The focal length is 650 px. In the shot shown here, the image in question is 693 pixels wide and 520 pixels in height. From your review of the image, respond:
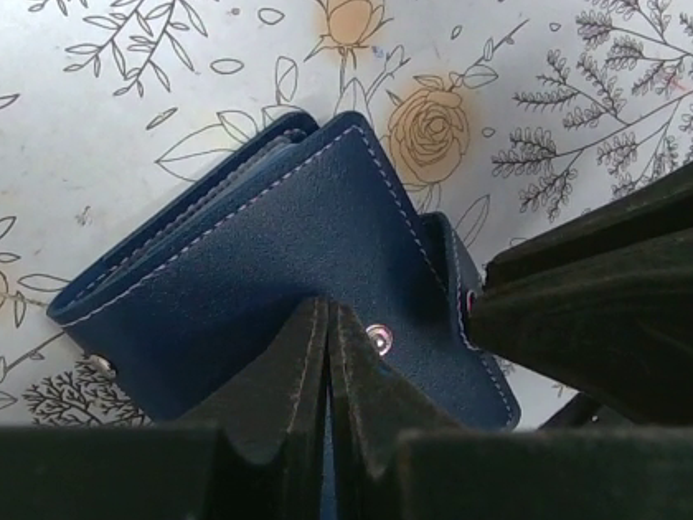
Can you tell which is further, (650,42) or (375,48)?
(650,42)

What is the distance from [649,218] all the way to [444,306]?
0.056 metres

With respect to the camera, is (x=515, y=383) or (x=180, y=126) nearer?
(x=180, y=126)

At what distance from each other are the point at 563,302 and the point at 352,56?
0.257ft

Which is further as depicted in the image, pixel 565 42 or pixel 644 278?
pixel 565 42

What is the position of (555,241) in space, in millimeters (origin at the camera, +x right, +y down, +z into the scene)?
(44, -4, 137)

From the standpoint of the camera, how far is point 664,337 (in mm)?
115

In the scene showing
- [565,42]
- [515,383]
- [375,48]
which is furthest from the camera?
[515,383]

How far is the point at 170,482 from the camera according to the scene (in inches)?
1.26

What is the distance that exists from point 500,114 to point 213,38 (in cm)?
8.6

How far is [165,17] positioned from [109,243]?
0.050 meters

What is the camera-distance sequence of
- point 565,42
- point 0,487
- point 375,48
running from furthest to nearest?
point 565,42
point 375,48
point 0,487

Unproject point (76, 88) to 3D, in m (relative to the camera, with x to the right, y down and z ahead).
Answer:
(-0.055, -0.035, 0.129)

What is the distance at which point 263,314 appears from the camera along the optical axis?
0.469 ft

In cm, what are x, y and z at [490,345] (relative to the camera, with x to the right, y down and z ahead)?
(3.1, 1.8, 14.0)

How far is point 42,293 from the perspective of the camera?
13.6 centimetres

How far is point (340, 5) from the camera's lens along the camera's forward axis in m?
0.153

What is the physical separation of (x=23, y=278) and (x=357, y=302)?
0.240 feet

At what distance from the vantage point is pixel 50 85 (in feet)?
0.415

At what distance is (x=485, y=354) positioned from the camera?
0.175m

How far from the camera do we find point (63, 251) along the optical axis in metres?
0.136

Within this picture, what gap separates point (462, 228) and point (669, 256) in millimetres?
82

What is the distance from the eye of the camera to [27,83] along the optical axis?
0.125 m
